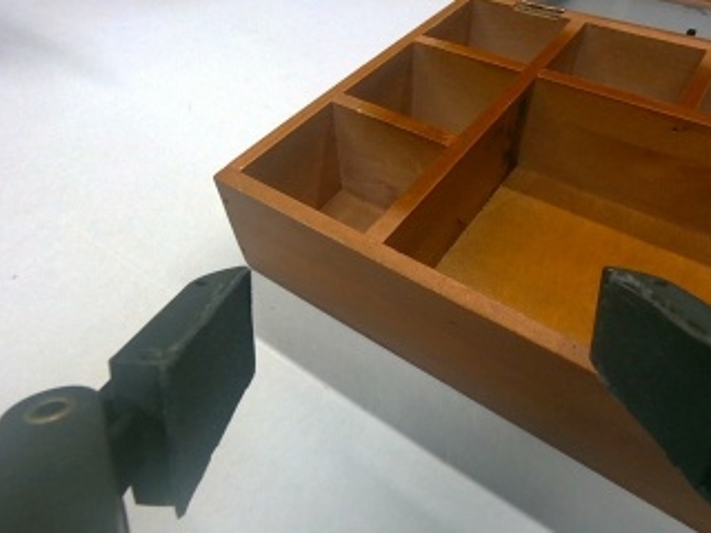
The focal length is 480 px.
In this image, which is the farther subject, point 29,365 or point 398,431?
point 29,365

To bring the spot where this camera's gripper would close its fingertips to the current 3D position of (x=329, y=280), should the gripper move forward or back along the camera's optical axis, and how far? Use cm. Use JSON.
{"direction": "forward", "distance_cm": 6.1}

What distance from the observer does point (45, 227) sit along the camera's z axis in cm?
24.1

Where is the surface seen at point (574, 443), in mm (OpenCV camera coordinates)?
(67, 54, 144)

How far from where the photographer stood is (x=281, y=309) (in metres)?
0.199

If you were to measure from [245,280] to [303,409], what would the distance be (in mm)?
91

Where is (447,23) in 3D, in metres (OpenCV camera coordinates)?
(0.049, -0.128, 0.251)

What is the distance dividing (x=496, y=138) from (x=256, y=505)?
162 mm

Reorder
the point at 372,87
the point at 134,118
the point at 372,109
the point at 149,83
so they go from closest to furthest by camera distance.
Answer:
the point at 372,109 < the point at 372,87 < the point at 134,118 < the point at 149,83

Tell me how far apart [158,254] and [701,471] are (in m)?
0.213

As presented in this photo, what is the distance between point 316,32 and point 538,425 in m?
0.315

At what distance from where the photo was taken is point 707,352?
0.065 metres

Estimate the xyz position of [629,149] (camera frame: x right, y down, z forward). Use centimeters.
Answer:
(11.8, -5.0, 20.1)

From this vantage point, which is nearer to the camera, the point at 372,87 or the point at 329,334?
the point at 329,334

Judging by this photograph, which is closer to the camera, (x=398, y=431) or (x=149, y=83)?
(x=398, y=431)

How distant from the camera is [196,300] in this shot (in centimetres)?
8.3

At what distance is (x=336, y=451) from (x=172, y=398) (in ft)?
0.343

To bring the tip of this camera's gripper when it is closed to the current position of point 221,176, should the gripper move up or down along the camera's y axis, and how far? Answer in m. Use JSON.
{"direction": "up", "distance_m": 0.039}

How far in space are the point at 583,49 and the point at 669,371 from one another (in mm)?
227

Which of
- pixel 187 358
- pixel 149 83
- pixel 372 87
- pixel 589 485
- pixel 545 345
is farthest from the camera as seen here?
pixel 149 83

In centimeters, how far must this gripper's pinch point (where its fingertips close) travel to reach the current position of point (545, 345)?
3.8

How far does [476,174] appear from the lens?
0.642 feet

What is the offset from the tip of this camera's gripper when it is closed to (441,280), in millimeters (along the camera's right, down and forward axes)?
(10, -2, 25)

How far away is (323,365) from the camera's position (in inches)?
7.15

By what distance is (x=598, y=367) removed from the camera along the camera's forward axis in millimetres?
92

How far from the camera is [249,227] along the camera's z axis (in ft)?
0.608

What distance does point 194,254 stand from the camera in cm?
22.2
